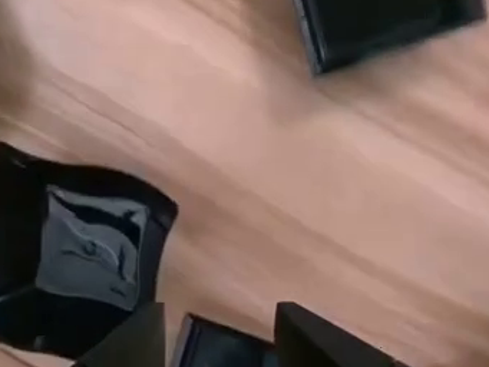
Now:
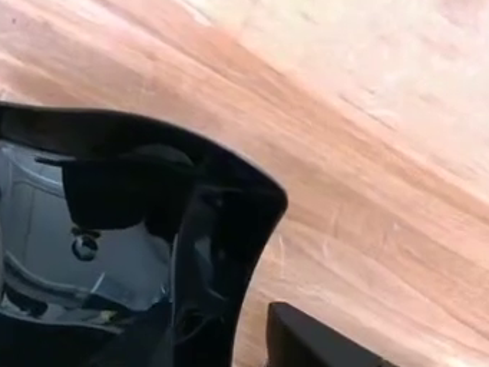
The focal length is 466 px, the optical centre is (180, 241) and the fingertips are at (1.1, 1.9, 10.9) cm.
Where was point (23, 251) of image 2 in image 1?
[56, 250]
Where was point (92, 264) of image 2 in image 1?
[91, 252]
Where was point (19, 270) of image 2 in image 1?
[51, 261]
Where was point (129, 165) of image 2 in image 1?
[108, 193]
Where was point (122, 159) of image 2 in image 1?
[106, 194]
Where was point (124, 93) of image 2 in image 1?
[108, 157]
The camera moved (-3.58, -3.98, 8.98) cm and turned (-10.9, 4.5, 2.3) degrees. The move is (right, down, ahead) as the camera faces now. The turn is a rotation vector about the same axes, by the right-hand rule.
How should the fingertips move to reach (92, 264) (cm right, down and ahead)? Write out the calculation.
Same point in image 1: (91, 252)
Lens distortion: small
With the camera's turn undone = (91, 252) rotated by (10.9, -4.5, -2.3) degrees = (50, 166)
Parallax in y = 166 − 264 = -98 px
Pixels from centre = 166 − 241 = -75 px
Depth = (focal length × move down − pixels from centre × move ahead) / parallax = (466 × (-3.98) − (-75) × 8.98) / (-98) = (-1854.68 − (-673.5)) / (-98) = -1181.18 / (-98) = 12.1 cm
Right of the camera = (x − centre x) × depth / focal length = (92 − 180) × 12.1 / 466 = -2.3 cm
Down from the camera = (y − centre y) × depth / focal length = (264 − 241) × 12.1 / 466 = 0.6 cm
Offset = (right, down, depth) − fingertips = (-2.3, 0.6, 12.1) − (1.1, 1.9, 10.9) = (-3.4, -1.3, 1.2) cm
Is that point where the fingertips would close? maybe
